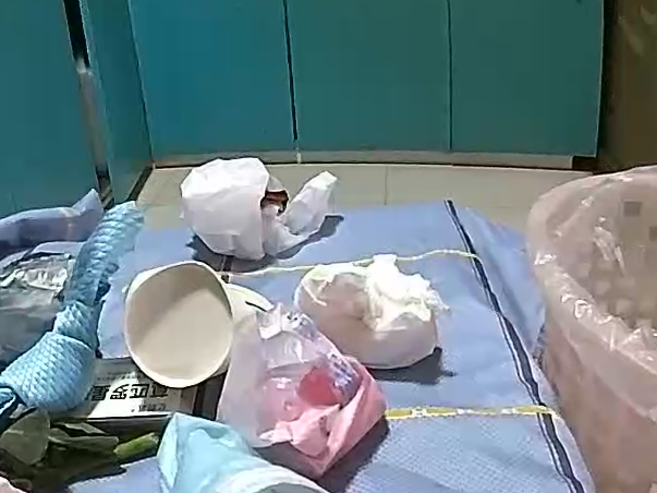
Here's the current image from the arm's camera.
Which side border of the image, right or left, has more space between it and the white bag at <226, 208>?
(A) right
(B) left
(A)
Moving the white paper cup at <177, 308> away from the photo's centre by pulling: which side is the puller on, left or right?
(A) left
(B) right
(A)
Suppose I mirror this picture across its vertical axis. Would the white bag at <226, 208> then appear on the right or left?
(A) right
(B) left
(A)
